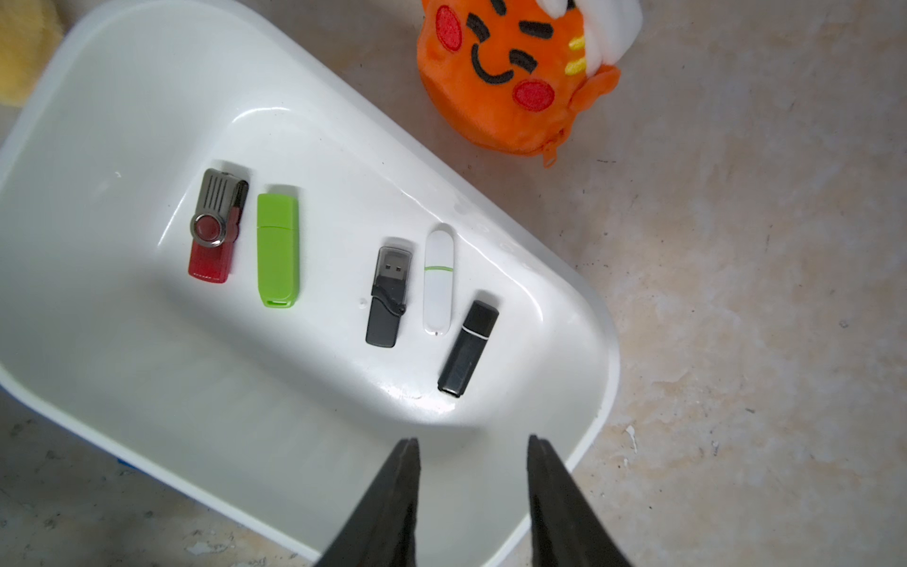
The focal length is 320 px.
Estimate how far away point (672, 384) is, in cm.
22.1
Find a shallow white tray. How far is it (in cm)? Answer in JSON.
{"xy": [146, 344], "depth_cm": 16.4}
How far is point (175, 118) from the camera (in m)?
0.160
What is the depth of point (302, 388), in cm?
19.6
